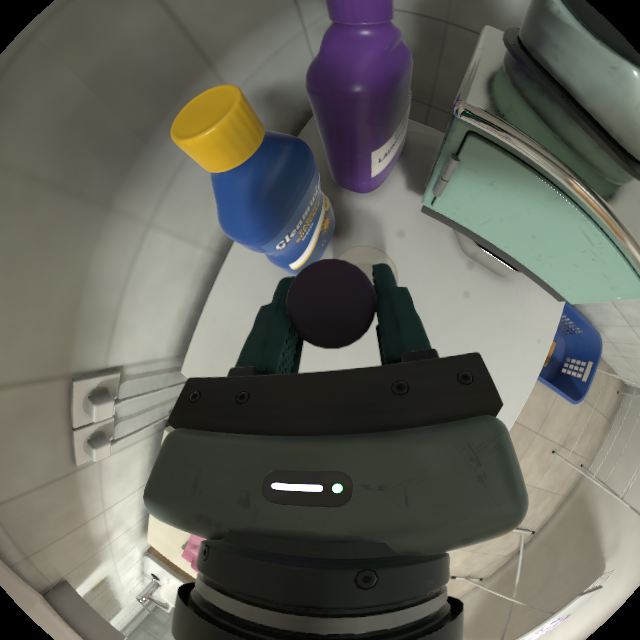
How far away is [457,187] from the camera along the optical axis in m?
0.180

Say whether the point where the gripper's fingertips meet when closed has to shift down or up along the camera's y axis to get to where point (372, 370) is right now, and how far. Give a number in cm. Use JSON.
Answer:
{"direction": "down", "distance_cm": 3.2}

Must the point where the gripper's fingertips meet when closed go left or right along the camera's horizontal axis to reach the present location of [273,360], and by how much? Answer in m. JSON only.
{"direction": "left", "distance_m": 0.028}

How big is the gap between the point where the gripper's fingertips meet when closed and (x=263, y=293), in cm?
23.8

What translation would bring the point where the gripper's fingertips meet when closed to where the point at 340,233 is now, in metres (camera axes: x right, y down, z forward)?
(0.019, -0.107, 0.196)

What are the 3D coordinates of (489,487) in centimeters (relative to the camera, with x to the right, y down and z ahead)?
(3.3, 3.2, 3.3)

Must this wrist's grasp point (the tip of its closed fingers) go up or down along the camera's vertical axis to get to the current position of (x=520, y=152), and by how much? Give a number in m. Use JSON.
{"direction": "up", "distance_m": 0.091}

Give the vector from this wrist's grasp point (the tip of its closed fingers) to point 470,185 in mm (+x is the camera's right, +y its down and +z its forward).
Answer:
(119, -97, 14)

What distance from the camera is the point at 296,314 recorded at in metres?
0.114

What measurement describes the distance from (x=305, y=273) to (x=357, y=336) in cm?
3.7

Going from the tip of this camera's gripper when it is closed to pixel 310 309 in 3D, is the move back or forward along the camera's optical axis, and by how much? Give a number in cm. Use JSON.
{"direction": "back", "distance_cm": 3.9}

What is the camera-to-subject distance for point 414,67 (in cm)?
31.3

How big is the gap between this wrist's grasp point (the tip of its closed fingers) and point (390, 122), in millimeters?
209

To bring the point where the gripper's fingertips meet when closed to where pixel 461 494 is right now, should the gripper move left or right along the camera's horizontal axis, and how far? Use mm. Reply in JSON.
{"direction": "right", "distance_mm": 16}

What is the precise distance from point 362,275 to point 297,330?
0.126 feet

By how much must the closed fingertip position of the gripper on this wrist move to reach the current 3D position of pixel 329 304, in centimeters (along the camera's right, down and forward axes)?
(-0.6, 1.2, -4.1)

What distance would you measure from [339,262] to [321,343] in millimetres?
37

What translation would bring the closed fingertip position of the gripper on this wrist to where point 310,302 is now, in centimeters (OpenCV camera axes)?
(-1.5, 1.1, -3.9)

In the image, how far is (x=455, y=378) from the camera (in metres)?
0.057

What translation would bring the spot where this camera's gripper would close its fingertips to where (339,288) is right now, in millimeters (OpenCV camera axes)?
(-2, 4, -41)
